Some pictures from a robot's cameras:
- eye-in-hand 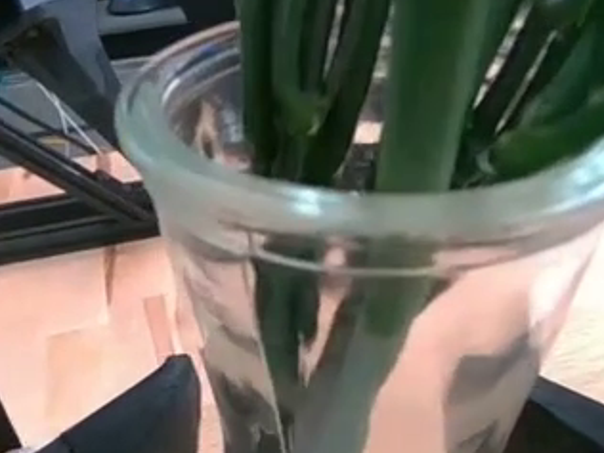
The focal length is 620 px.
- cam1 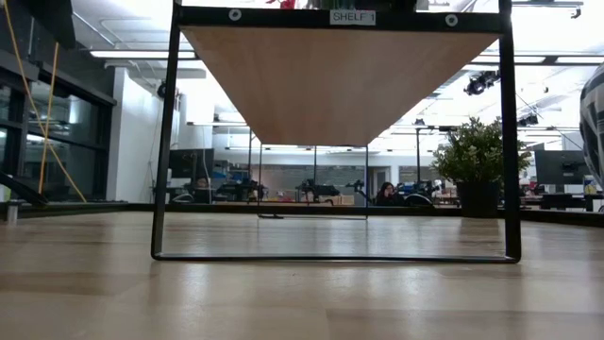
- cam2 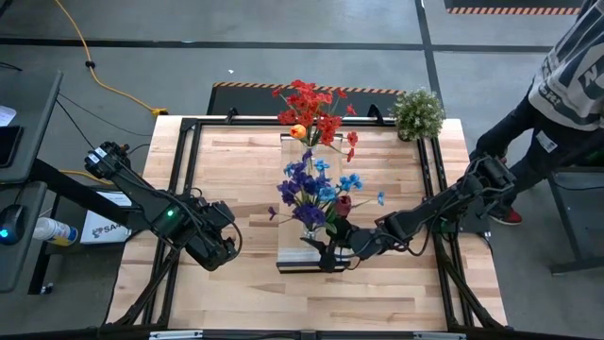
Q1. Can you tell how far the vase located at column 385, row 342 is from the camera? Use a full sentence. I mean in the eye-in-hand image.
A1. Looking through the camera, the vase located at column 385, row 342 is about 6.3 centimetres away.

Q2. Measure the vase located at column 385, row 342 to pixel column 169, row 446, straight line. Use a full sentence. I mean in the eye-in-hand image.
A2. The segment joining the vase located at column 385, row 342 and pixel column 169, row 446 has a length of 3.6 centimetres.

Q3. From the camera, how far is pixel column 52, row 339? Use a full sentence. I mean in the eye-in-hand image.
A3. The distance between the lens and pixel column 52, row 339 is 44.7 centimetres.

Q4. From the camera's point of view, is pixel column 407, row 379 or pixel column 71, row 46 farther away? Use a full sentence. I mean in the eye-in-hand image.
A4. Of the two, pixel column 71, row 46 and pixel column 407, row 379, the farther is pixel column 71, row 46.

